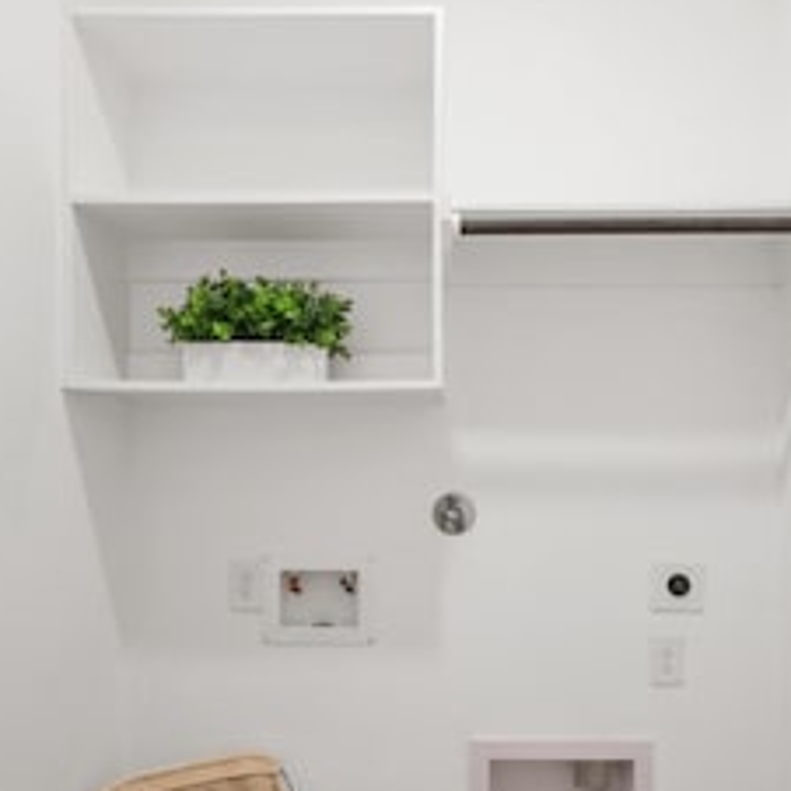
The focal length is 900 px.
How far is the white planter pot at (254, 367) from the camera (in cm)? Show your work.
Endpoints: (179, 364), (331, 364)
Actual span ≈ 29.2 cm
Span in pixels = 331 - 179 = 152 px
Depth = focal length * actual span / span in pixels = 900 * 29.2 / 152 = 172.9 cm
